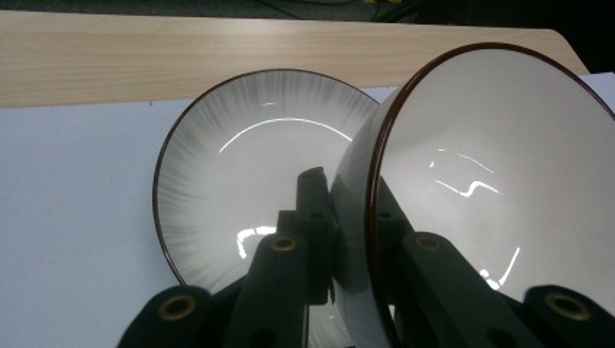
(1) How far apart are the point at x=347, y=137 and the point at x=205, y=60 in real space, point to point?
Solution: Approx. 13.9 cm
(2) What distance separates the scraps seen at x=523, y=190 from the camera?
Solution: No scraps in view, so I can't say.
(3) Seen from the camera, which is farther off, the bowl seen at x=492, y=174 or the point at x=248, y=157?
Solution: The point at x=248, y=157
(4) Find the plate. Give the pixel, then the depth in centimeters.
Solution: x=240, y=167, 20.7 cm
(5) What distance separates the point at x=329, y=328 from the camera?
Solution: Approx. 17.2 cm
